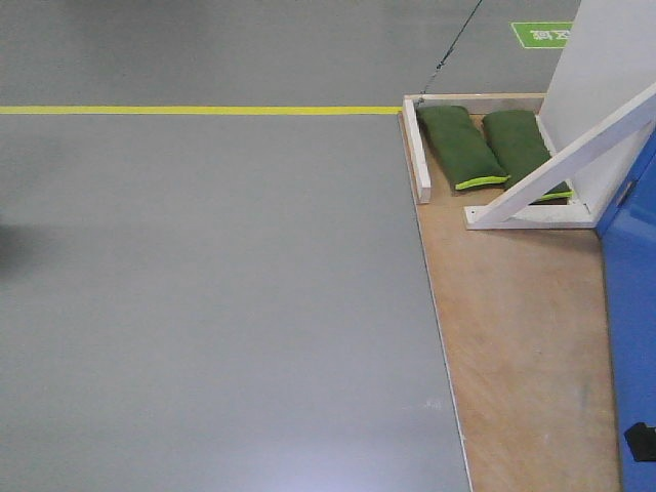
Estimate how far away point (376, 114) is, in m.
2.136
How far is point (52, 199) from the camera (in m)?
1.859
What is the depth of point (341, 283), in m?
1.578
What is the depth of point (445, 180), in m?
1.819
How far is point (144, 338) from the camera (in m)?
1.477
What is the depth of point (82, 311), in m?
1.525
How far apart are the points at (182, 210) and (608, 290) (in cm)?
138.9
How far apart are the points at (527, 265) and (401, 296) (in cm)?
41.9
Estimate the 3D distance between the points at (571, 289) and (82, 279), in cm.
153.4
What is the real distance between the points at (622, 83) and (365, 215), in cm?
86.2
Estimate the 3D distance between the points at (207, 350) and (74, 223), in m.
0.750
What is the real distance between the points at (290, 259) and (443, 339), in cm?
53.6
